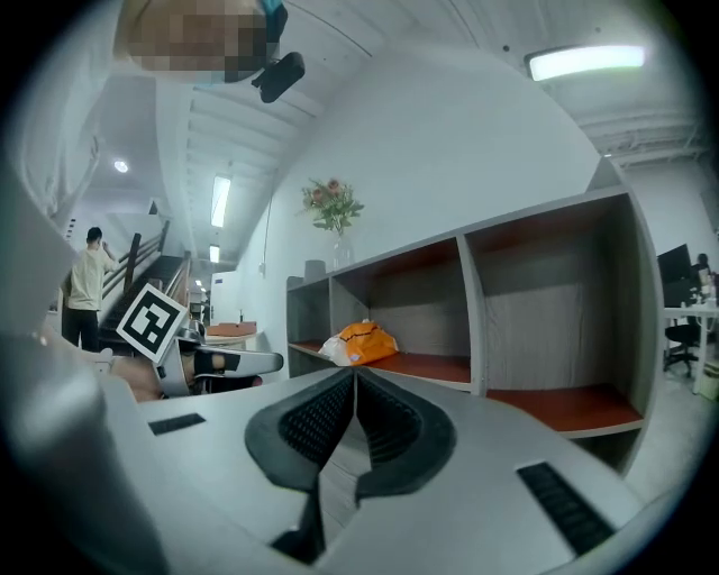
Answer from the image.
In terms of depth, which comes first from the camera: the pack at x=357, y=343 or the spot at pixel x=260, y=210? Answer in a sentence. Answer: Comparing the pack at x=357, y=343 and the spot at pixel x=260, y=210, the smaller distance from the camera belongs to the pack at x=357, y=343.
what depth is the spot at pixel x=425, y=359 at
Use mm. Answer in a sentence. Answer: Along the camera's viewing axis, the spot at pixel x=425, y=359 is 326 mm out.
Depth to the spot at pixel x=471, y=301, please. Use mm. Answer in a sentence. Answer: The camera is separated from the spot at pixel x=471, y=301 by 201 mm.
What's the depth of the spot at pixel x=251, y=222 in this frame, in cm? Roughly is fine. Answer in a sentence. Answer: Seen from the camera, the spot at pixel x=251, y=222 lies at a depth of 271 cm.
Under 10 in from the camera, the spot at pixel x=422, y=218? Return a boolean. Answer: False
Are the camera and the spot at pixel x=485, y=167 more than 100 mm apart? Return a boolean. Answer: True
